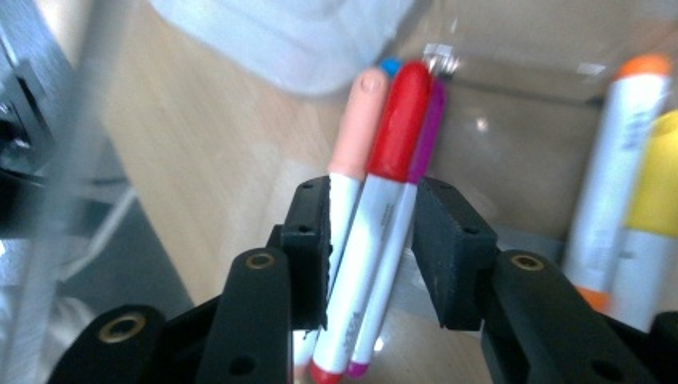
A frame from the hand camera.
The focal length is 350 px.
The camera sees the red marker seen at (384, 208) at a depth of 14.4 cm.
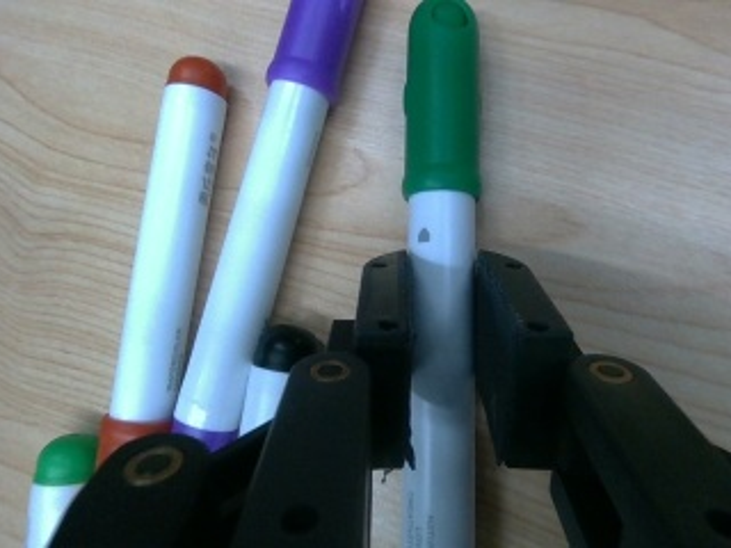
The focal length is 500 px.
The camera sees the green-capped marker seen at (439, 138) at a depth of 9.0 cm.
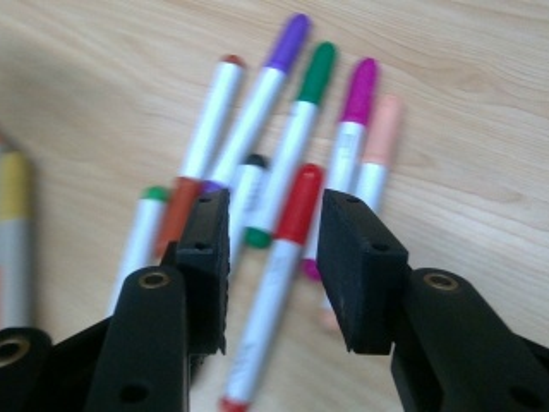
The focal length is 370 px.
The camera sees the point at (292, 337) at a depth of 19.8 cm.
